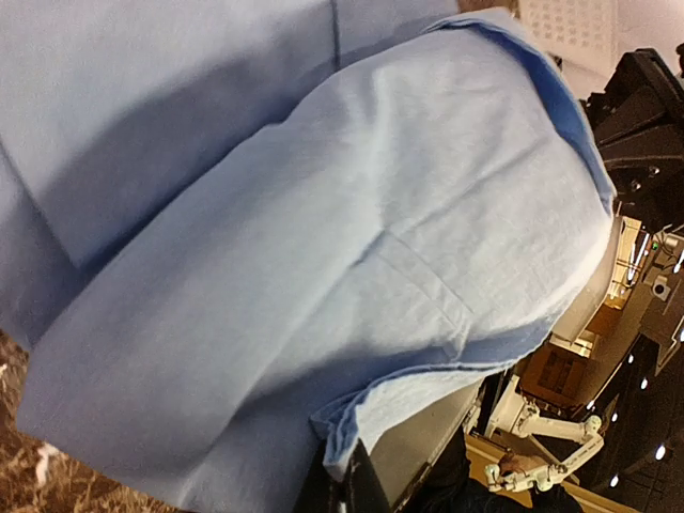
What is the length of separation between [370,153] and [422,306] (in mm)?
49

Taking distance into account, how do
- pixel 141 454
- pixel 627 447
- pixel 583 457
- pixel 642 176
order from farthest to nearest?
pixel 627 447, pixel 583 457, pixel 642 176, pixel 141 454

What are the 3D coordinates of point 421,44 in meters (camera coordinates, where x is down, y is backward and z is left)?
(-0.076, -0.113, -0.032)

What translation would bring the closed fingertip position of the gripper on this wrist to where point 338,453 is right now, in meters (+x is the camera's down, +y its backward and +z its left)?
(-0.009, 0.016, 0.001)

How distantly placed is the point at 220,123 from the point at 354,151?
43 mm

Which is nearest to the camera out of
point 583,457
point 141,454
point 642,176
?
point 141,454

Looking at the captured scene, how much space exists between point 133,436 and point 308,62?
133mm

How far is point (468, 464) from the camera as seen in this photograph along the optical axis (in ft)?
2.668

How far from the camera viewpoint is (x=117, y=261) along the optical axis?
0.268 feet

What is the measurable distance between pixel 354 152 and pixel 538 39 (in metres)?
0.336

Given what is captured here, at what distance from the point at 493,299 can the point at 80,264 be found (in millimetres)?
133

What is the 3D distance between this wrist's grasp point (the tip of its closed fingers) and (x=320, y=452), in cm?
1.4

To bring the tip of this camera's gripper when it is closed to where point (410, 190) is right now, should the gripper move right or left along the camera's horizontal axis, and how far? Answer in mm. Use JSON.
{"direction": "right", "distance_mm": 22}

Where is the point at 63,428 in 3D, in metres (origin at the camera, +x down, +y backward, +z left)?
(0.041, -0.065, 0.065)

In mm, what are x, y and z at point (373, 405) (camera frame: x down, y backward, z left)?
(43, -101, -12)

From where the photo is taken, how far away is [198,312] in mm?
82

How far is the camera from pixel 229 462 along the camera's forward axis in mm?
84

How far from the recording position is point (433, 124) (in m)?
0.110

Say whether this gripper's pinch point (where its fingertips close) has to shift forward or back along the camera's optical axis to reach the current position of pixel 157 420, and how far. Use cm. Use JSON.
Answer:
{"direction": "back", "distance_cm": 1.8}

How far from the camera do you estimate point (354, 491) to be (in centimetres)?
6.5

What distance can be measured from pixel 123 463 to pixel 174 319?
0.132 feet

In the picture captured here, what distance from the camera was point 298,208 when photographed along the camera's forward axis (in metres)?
0.095

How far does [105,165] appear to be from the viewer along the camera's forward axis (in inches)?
3.32

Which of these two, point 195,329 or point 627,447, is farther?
point 627,447

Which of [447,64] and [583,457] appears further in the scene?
[583,457]

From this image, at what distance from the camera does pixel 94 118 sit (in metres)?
0.078

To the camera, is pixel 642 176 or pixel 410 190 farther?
pixel 642 176
